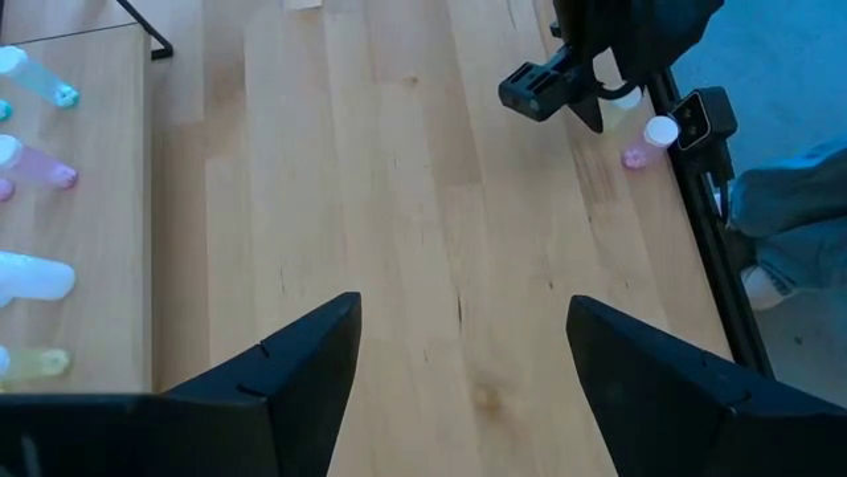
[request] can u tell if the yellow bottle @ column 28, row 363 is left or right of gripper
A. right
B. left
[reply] B
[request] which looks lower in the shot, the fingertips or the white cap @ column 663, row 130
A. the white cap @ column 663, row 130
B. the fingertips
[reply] B
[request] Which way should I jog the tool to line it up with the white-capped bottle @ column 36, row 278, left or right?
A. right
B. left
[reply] B
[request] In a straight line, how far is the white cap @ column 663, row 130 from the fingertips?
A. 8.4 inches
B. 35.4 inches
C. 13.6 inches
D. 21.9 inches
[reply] C
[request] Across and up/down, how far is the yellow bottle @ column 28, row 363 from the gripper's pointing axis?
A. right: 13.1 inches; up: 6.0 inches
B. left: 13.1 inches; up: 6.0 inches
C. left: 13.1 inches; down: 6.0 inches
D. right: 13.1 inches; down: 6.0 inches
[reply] C
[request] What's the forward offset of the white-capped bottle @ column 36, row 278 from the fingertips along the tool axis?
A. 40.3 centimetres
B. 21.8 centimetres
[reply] B
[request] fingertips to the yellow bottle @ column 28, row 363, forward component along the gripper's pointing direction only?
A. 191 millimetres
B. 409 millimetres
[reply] A
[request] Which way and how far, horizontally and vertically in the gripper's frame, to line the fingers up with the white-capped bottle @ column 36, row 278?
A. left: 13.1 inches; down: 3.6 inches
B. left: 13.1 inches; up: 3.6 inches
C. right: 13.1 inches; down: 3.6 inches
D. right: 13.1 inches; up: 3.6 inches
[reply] A
